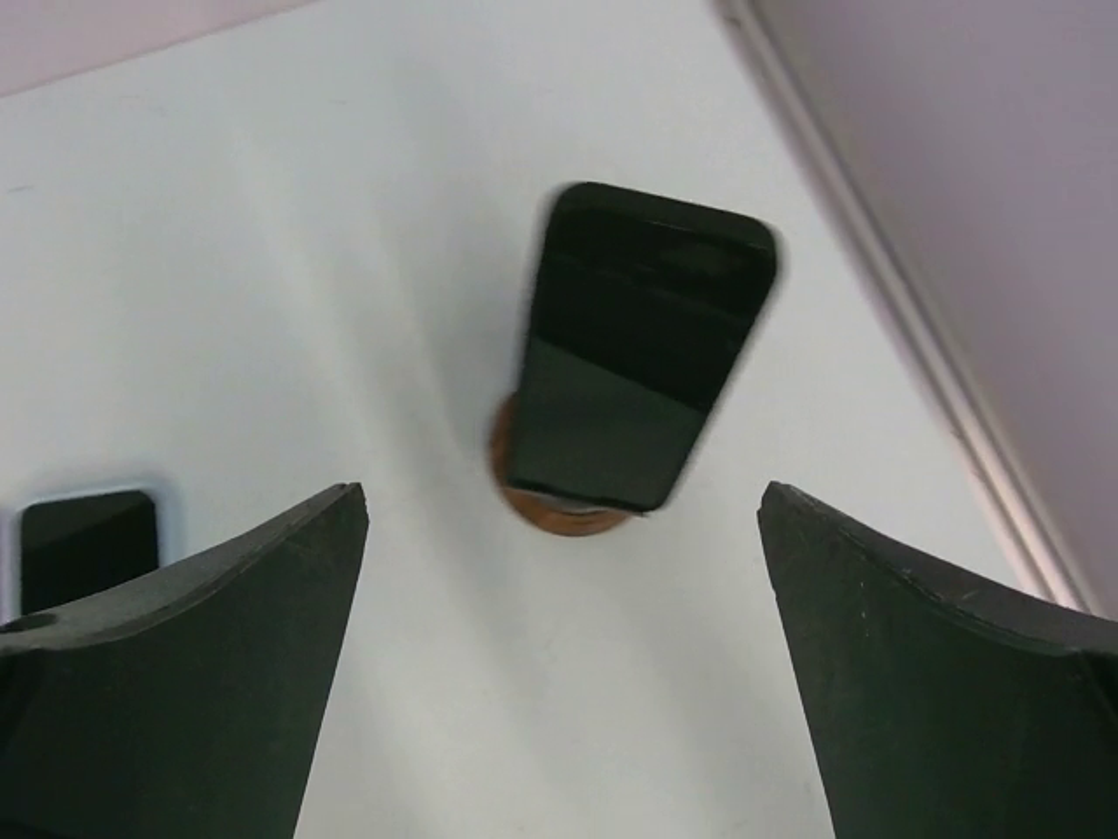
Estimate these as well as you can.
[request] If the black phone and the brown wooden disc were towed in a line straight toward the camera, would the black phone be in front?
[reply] yes
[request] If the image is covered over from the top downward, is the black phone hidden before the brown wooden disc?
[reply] yes
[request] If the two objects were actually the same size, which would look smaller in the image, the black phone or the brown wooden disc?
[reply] the brown wooden disc
